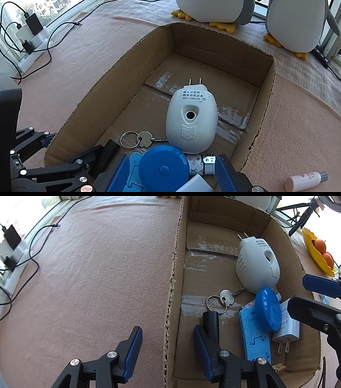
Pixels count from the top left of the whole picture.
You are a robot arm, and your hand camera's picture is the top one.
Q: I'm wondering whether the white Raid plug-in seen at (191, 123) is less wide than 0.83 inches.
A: Nope.
